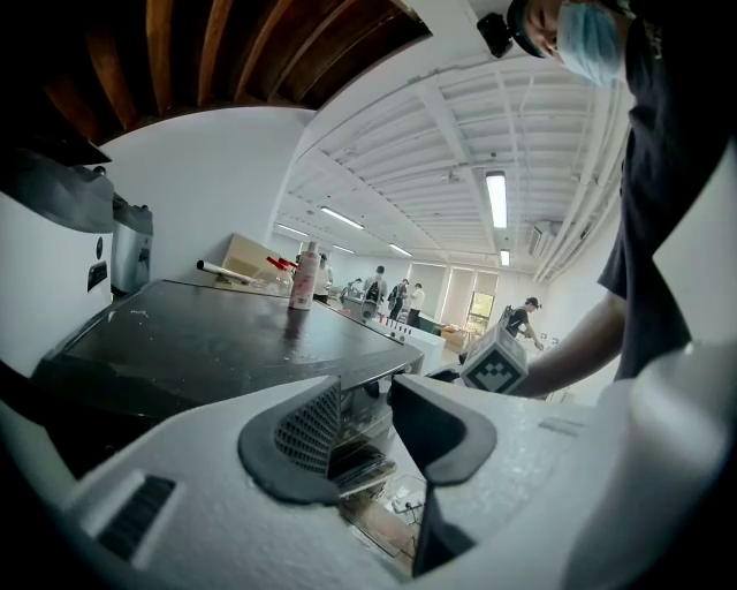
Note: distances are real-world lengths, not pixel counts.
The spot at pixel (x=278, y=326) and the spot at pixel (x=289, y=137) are 1809 mm apart.
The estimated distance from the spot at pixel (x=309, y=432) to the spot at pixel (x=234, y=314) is 366 mm.
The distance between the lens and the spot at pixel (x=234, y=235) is 1104 mm.
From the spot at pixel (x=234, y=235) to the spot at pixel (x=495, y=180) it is 2371 mm.
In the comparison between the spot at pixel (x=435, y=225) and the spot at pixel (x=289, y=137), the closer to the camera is the spot at pixel (x=289, y=137).
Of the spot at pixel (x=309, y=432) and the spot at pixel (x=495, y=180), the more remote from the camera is the spot at pixel (x=495, y=180).
